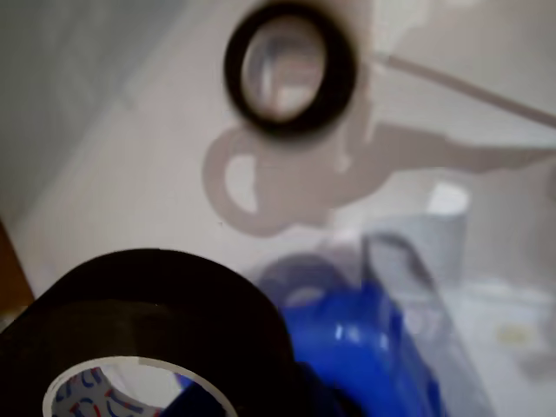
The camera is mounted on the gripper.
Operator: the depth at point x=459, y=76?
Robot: 13 cm.
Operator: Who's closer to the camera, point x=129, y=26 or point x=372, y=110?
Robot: Point x=372, y=110.
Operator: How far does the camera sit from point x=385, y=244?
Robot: 17 cm.
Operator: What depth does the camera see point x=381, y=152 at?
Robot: 16 cm.
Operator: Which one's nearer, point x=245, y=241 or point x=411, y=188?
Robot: Point x=411, y=188.
